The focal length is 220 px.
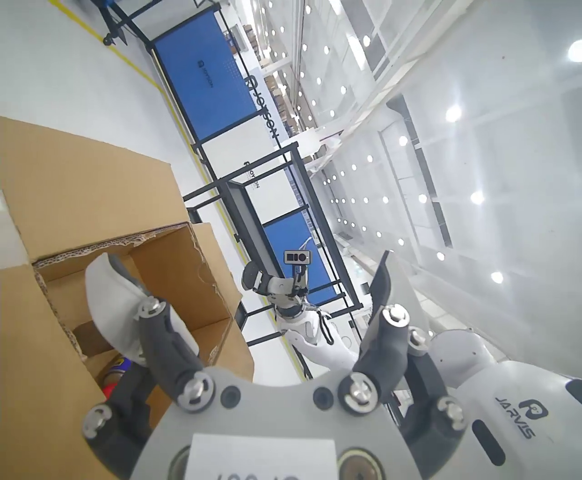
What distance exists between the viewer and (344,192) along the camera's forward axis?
6.04 m

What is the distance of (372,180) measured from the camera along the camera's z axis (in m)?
5.70

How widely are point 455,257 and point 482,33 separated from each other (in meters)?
4.38

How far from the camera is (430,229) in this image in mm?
5118

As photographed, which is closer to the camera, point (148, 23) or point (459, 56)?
point (148, 23)

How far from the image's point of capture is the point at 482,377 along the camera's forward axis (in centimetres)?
35.6

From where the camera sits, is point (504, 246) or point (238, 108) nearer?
point (238, 108)

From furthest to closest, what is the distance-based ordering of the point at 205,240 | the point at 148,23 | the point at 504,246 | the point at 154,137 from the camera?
the point at 504,246
the point at 148,23
the point at 154,137
the point at 205,240

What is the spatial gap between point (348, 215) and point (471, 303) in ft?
11.75

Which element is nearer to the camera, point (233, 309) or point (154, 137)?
point (233, 309)

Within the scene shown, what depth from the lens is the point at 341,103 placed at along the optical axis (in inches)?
198.99

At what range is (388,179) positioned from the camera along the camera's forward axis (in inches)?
220.83

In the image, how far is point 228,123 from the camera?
2.94 meters

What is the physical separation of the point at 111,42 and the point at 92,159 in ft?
8.90

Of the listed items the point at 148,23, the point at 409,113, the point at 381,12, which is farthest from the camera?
the point at 409,113

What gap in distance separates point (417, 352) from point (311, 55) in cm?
612.7

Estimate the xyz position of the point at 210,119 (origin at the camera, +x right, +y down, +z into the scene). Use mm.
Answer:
(-933, -1711, 2942)

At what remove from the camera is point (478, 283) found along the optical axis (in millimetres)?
4536

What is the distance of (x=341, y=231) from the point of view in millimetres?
6408

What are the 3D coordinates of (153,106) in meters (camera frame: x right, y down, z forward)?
(-1.405, -1.556, 2.363)

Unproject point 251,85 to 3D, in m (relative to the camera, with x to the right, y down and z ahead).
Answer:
(-0.357, -2.144, 2.871)

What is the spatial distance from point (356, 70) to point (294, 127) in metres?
1.77

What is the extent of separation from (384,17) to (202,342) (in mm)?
5241
